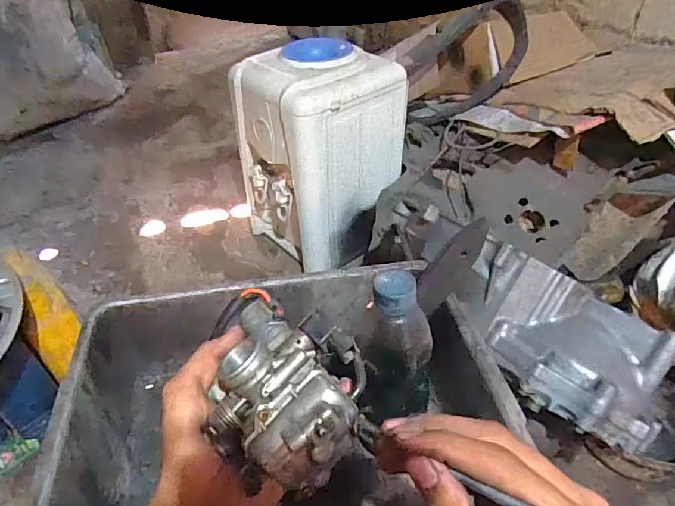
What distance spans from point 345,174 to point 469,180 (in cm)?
27.6

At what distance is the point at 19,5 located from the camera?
1.55 metres

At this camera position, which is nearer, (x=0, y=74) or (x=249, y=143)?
(x=249, y=143)

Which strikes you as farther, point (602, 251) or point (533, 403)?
point (602, 251)

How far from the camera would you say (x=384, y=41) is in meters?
1.98

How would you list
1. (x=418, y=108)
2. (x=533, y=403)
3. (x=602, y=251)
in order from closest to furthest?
1. (x=533, y=403)
2. (x=602, y=251)
3. (x=418, y=108)

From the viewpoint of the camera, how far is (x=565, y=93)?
106.1 centimetres

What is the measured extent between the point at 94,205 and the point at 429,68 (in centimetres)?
105.4

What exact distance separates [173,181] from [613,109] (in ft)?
4.02

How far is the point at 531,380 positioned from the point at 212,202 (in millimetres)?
1114

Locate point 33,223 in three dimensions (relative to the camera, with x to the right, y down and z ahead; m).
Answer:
(-0.896, -0.087, 1.361)

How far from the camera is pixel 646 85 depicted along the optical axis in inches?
38.58

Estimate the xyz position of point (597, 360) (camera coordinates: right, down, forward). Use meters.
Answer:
(0.318, 0.132, 0.599)

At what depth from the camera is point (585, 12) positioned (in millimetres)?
1366

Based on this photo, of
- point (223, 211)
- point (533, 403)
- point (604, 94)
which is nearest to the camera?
point (533, 403)

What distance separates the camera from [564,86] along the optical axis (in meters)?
1.09

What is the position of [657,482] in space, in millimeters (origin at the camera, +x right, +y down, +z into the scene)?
(525, 378, 806)

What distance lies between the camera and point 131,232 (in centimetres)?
132.8

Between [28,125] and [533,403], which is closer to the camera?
[533,403]

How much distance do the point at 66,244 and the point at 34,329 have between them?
54.7 centimetres

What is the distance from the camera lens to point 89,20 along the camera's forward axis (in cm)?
197.4

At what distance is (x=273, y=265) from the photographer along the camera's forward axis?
4.070 ft

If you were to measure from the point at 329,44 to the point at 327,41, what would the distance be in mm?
11
